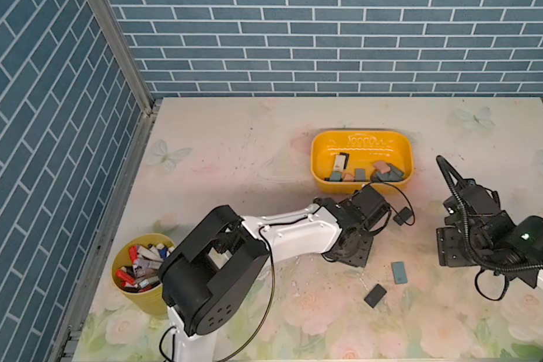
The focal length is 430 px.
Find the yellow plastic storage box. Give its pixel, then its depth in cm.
(365, 147), 112.4 cm
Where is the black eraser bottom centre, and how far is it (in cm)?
(377, 293), 88.3 cm
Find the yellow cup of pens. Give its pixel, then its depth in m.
(137, 274), 0.781 m
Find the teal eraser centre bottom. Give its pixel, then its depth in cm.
(400, 277), 90.1 cm
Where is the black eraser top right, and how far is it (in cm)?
(405, 213), 99.3 cm
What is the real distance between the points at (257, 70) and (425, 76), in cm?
46.9
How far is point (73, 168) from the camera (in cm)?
92.6
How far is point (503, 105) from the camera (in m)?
1.249
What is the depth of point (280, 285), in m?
0.899
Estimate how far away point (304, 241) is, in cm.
59.6
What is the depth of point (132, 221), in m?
1.000
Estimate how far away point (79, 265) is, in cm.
95.9
